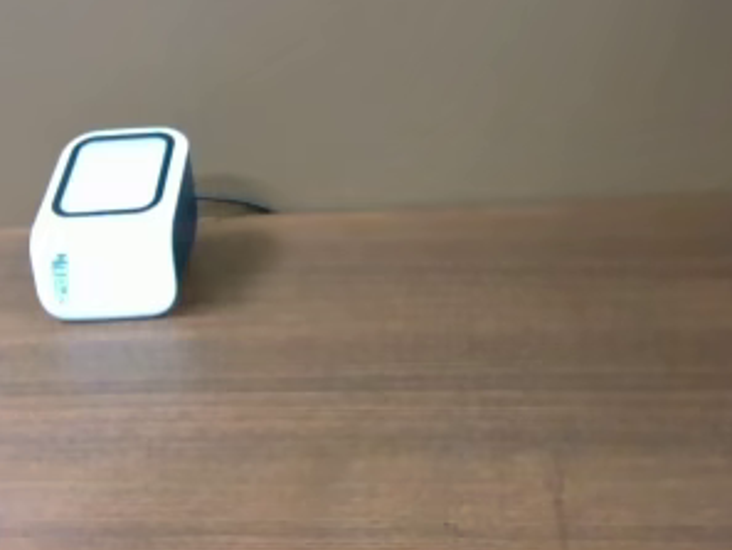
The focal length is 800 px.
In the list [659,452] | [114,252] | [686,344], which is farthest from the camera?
[114,252]

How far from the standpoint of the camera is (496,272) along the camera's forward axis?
53.7 centimetres

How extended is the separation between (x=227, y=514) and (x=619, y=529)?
16.8cm

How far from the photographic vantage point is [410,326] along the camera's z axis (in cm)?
48.5

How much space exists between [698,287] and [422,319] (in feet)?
0.582

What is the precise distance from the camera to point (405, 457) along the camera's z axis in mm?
385

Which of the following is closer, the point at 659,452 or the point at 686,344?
the point at 659,452

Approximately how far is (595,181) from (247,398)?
0.346 metres

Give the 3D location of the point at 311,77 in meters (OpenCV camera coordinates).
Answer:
(-0.040, -0.149, 0.597)

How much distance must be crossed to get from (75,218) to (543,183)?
35.2cm

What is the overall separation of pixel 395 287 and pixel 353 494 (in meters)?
0.188

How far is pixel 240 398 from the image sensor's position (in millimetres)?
434

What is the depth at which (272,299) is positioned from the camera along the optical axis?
526 millimetres

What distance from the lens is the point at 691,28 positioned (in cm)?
57.1

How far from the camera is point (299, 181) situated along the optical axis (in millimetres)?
639

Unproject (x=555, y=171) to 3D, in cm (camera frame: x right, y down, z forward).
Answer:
(15.1, -8.2, 62.8)

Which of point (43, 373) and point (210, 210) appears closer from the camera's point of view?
point (43, 373)

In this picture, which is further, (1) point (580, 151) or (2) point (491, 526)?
(1) point (580, 151)

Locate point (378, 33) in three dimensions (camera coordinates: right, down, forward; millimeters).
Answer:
(10, -178, 579)

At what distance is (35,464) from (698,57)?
516mm

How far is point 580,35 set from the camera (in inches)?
22.68

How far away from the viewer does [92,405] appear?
17.27 inches

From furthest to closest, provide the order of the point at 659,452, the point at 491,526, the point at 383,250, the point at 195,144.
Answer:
the point at 195,144 > the point at 383,250 > the point at 659,452 > the point at 491,526
